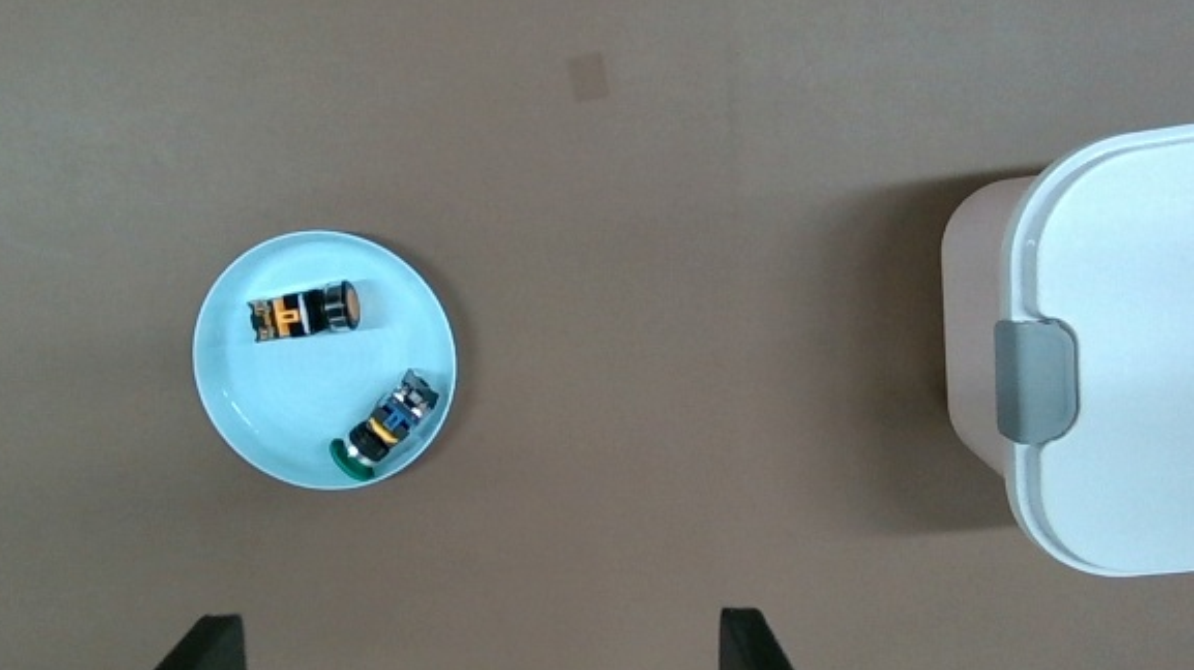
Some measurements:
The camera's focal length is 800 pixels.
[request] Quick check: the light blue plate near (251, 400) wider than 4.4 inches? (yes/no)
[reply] yes
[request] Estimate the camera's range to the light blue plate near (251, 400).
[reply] 0.581 meters
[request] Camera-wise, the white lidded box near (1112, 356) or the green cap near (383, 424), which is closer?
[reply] the white lidded box
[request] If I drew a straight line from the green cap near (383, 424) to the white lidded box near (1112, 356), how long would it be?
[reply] 0.425 meters
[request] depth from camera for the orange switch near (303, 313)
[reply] 0.533 meters
